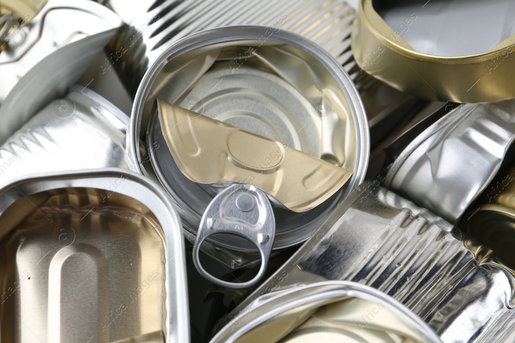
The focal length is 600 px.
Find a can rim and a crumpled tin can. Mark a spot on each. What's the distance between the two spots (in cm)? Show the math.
Can rim: pixel (246, 35), depth ≈ 19.8 cm
Crumpled tin can: pixel (240, 106), depth ≈ 21.2 cm
Offset in the image plane ≈ 2.2 cm
Depth offset = 21.2 − 19.8 = 1.4 cm
Total distance = √(offset in the image plane² + depth offset²) = √(2.2² + 1.4²) = 2.6 cm
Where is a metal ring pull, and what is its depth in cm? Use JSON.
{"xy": [240, 222], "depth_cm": 18.1}
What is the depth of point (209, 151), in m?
0.190
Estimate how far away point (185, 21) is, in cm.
21.0
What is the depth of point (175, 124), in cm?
19.0
